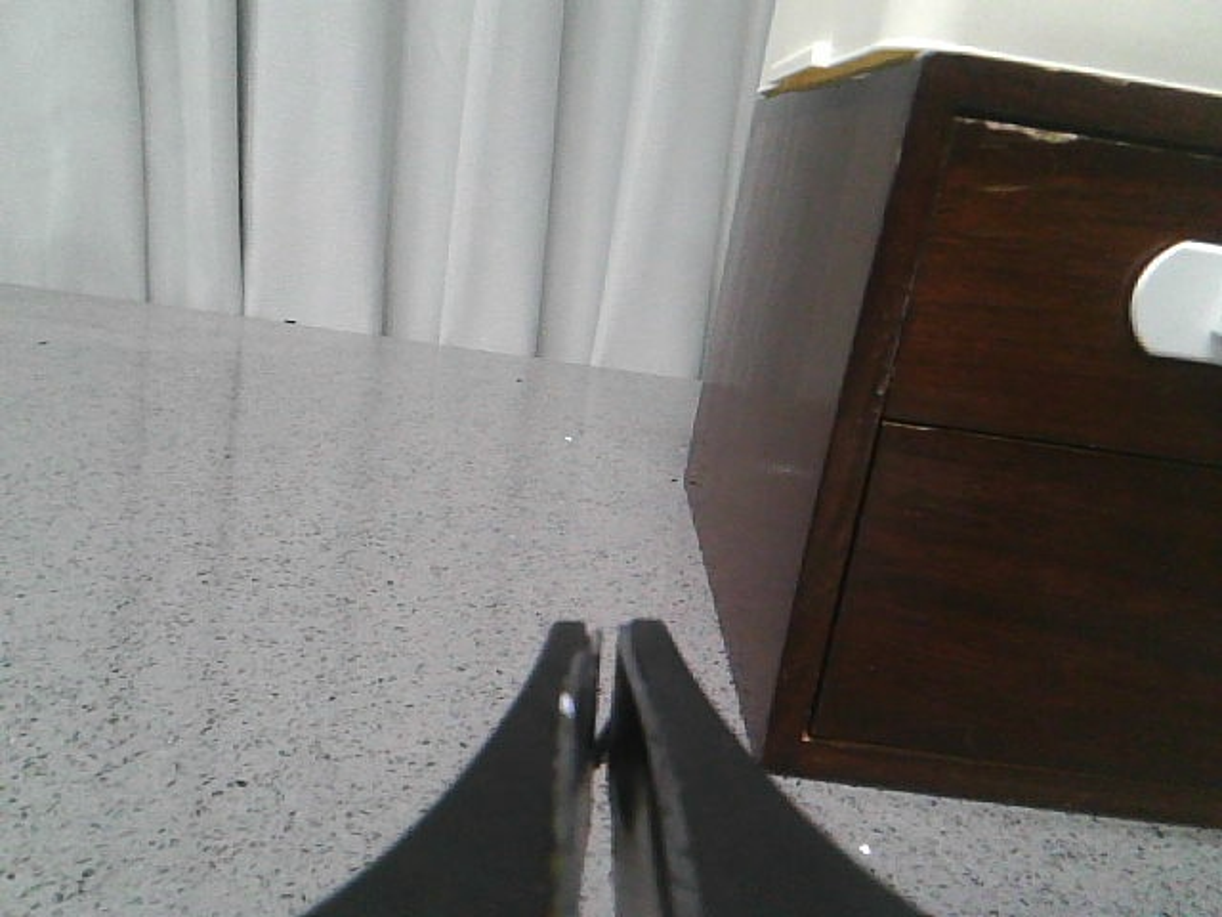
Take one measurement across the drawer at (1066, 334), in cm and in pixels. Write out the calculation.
True size ≈ 7.7 cm
Endpoints: (1052, 440), (1093, 139)
Size in the image = √((1093 - 1052)² + (440 - 139)²) = 304 px
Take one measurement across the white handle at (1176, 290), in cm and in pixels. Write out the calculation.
True size ≈ 2.9 cm
Endpoints: (1176, 245), (1176, 358)
Size in the image = 358 - 245 = 113 px
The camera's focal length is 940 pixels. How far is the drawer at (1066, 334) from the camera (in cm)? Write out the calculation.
Distance = focal length · true size / size in the image = 940 · 7.7 / 304 = 23.8 cm
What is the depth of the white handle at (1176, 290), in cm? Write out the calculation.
Distance = focal length · true size / size in the image = 940 · 2.9 / 113 = 24.1 cm
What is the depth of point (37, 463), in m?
0.424
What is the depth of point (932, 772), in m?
0.285
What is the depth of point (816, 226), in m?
0.304
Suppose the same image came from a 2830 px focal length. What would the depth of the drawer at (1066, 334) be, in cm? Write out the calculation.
Distance = focal length · true size / size in the image = 2830 · 7.7 / 304 = 71.7 cm
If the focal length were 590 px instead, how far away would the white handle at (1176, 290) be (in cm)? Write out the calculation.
Distance = focal length · true size / size in the image = 590 · 2.9 / 113 = 15.1 cm
